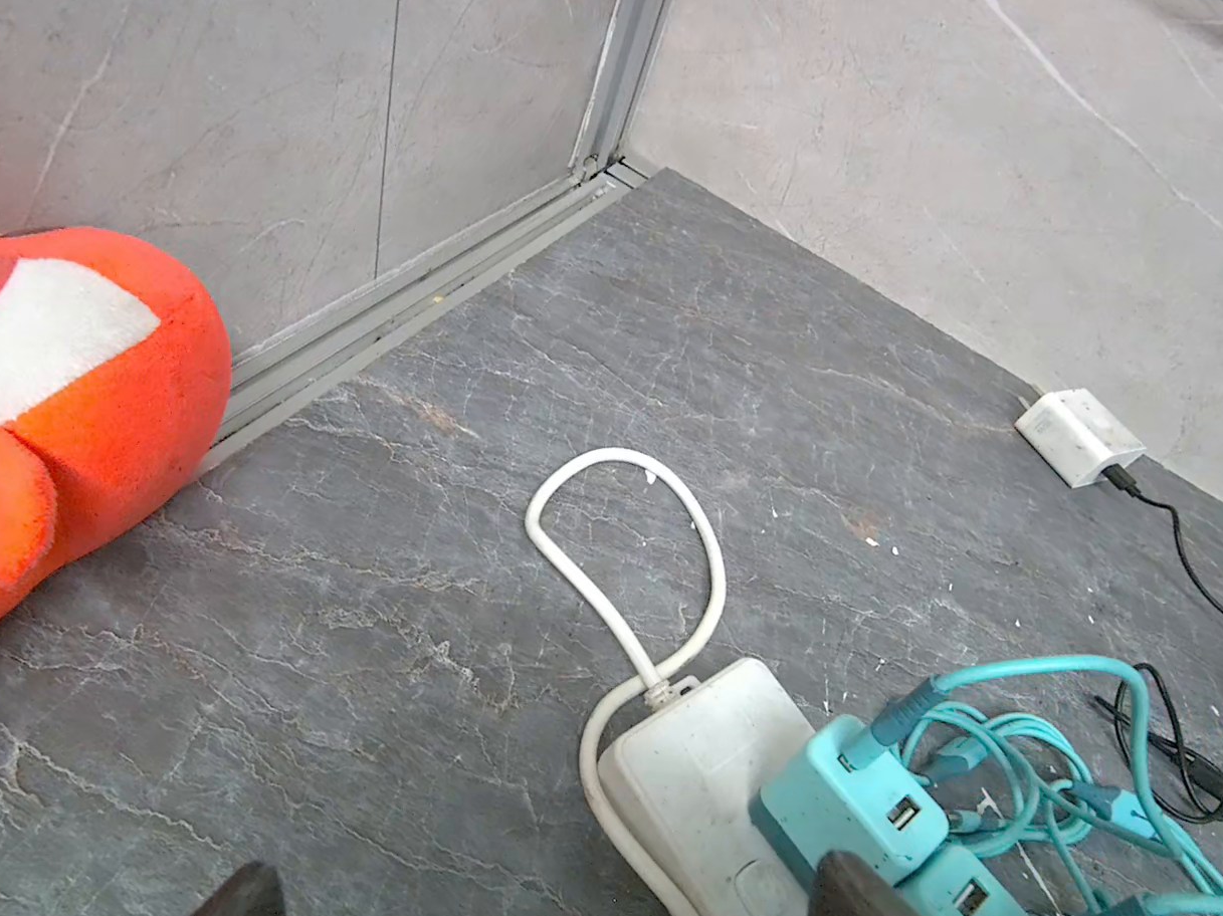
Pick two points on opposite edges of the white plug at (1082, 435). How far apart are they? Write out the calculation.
Real size ≈ 5.3 cm
Opposite edges: (1051, 466), (1108, 410)
Apparent size = sqrt((1108 - 1051)^2 + (466 - 410)^2) = 80 px
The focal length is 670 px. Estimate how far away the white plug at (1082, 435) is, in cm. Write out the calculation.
Distance from the camera = focal length * real size / apparent size = 670 * 5.3 / 80 = 44.4 cm
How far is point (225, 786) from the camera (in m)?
0.218
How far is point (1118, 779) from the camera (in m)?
0.321
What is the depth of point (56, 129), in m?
0.250
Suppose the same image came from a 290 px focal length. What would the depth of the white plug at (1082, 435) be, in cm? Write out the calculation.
Distance from the camera = focal length * real size / apparent size = 290 * 5.3 / 80 = 19.2 cm
